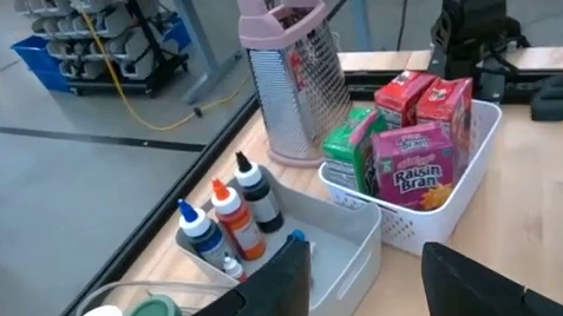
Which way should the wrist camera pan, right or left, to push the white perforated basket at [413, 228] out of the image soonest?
left
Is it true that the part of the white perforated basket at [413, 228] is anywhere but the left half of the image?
yes
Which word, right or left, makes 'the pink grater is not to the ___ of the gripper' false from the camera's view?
left
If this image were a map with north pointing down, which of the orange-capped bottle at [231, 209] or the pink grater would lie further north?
the orange-capped bottle
